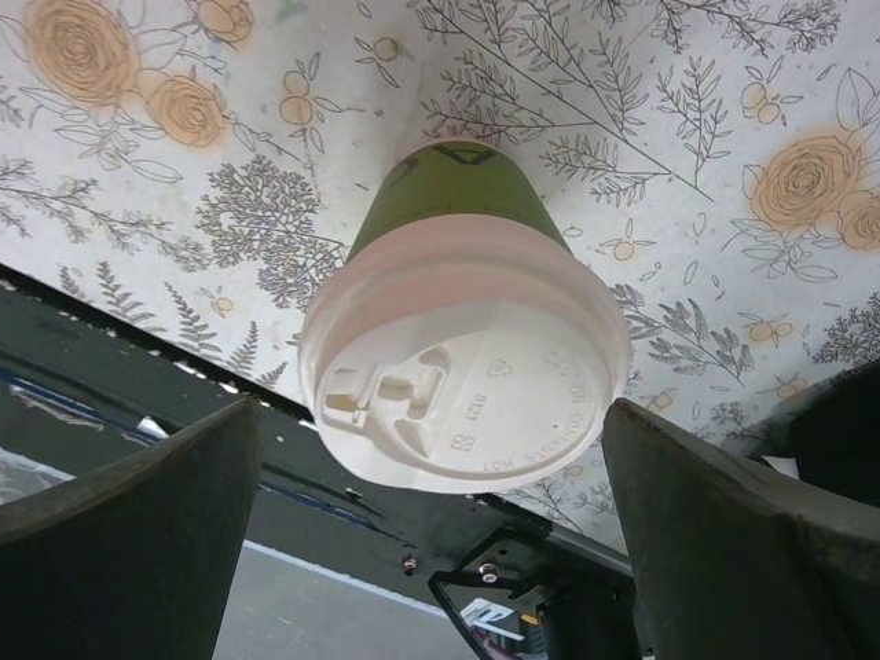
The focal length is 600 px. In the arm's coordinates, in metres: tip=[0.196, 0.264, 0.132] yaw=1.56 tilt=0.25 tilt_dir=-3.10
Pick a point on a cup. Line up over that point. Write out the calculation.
Cup: at (466, 347)
Going straight down, the gripper lands at: (432, 386)
Gap right in the picture ~ 0.009 m
Gap up in the picture ~ 0.013 m
Picture right, in the arm's axes = (cos(yaw), sin(yaw)) = (cos(1.56), sin(1.56)) = (0.011, 1.000)
Picture up, in the arm's axes = (-sin(yaw), cos(yaw)) = (-1.000, 0.011)
Move = gap right * picture right + gap up * picture up = 0.009 * (0.011, 1.000) + 0.013 * (-1.000, 0.011) = (-0.013, 0.009) m
Target = tip + move = (0.196, 0.264) + (-0.013, 0.009) = (0.183, 0.273) m
Length of the move = sqrt((-0.013)**2 + 0.009**2) = 0.016 m
Lined up before the move (within 0.02 m)? 0.016 < 0.02, so yes
